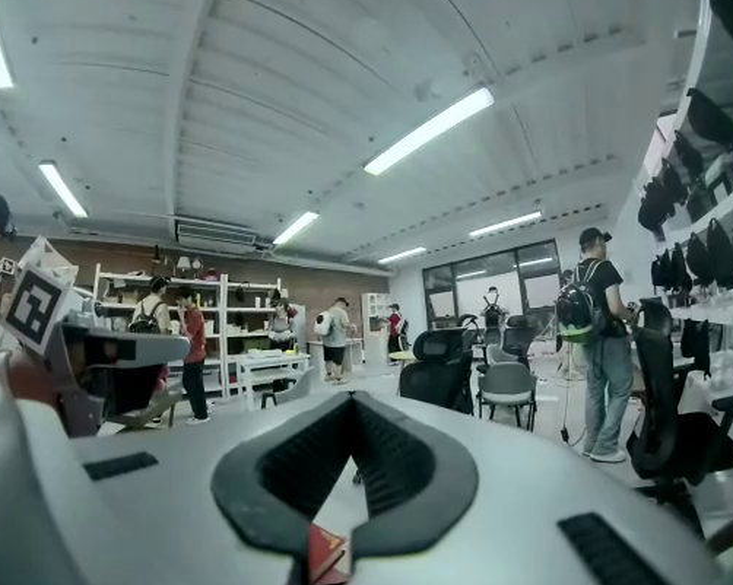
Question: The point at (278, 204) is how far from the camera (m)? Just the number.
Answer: 3.0

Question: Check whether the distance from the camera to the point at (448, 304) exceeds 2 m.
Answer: Yes.

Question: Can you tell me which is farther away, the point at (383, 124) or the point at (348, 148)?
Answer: point at (348, 148)

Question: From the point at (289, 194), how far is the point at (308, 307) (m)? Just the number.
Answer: 2.6

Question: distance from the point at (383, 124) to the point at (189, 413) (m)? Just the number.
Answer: 4.0

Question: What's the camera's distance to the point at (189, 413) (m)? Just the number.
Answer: 2.2

